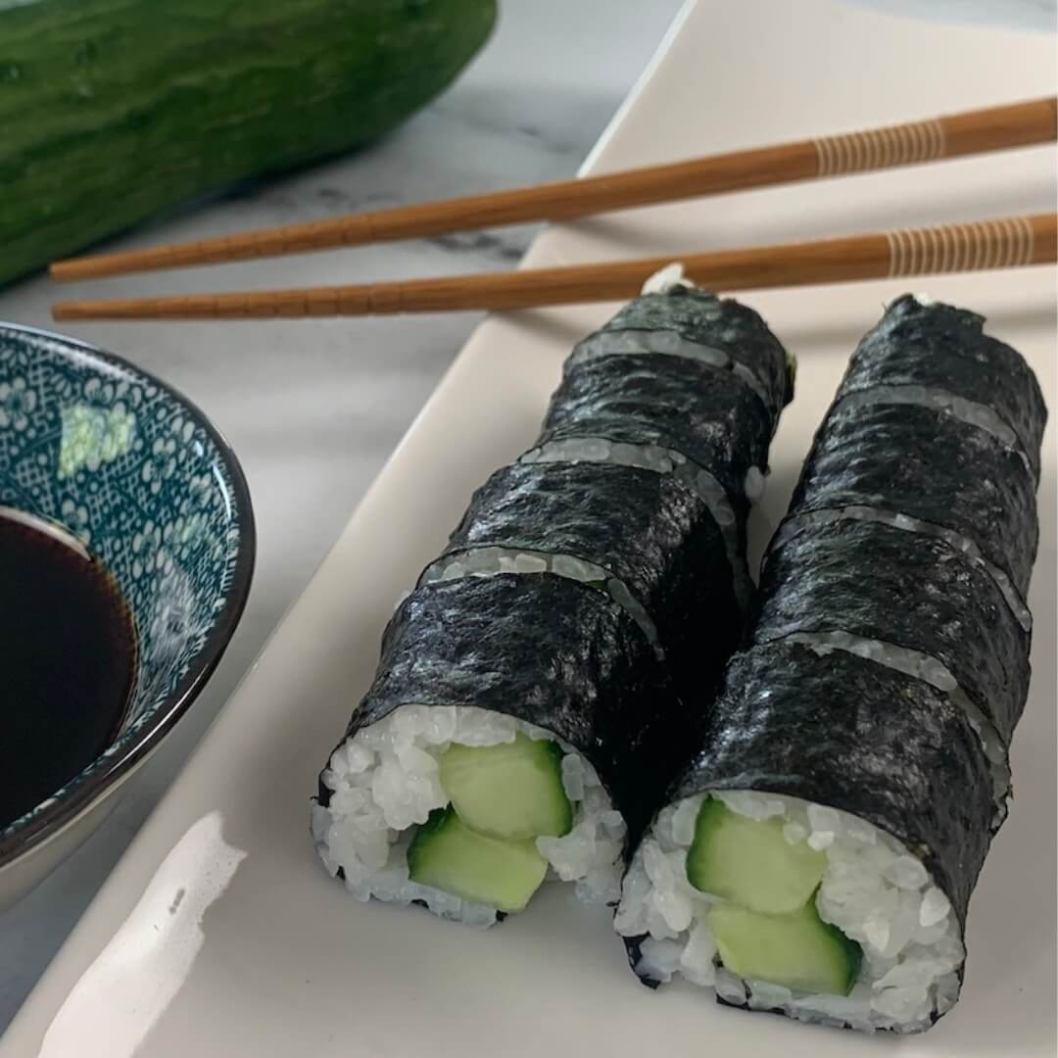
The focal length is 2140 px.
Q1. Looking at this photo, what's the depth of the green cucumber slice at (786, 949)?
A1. I'd estimate 21.0 centimetres.

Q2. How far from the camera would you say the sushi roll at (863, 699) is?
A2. Around 21.2 centimetres.

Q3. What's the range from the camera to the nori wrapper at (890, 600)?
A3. Depth: 22.4 centimetres.

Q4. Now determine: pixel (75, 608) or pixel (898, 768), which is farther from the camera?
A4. Farther: pixel (75, 608)

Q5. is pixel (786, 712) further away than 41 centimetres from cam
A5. no

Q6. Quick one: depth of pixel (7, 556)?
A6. It's 25.5 centimetres away.

